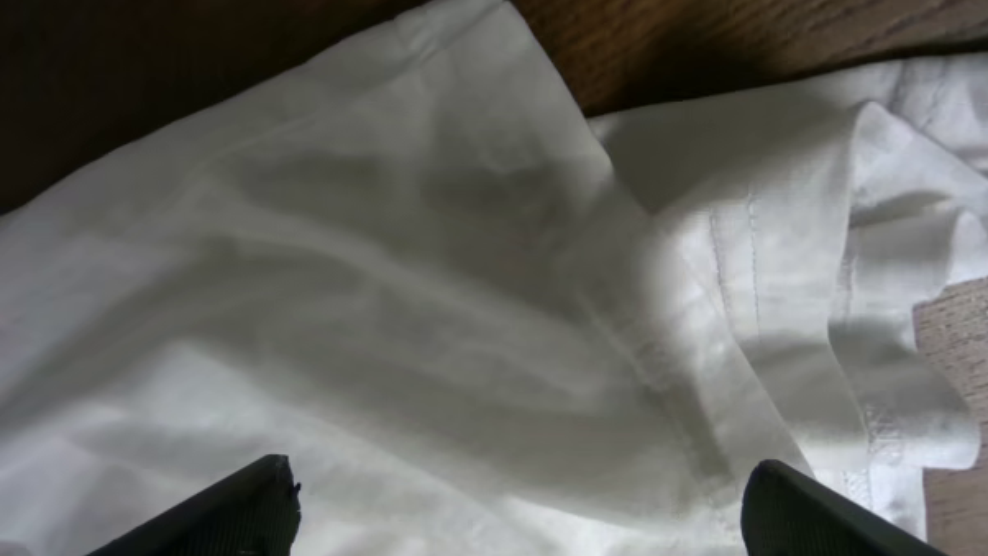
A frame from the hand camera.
1. What's the horizontal offset of the white cloth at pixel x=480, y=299 from the tool tip in this view?
1.0 centimetres left or so.
2. Please tell me if, in the camera image, the end effector must shift up or down to be aimed at the white cloth.
Up in the wrist-cam view.
3. From the tips of the fingers, how far forward along the approach axis is the white cloth?
Looks like 5.0 centimetres.
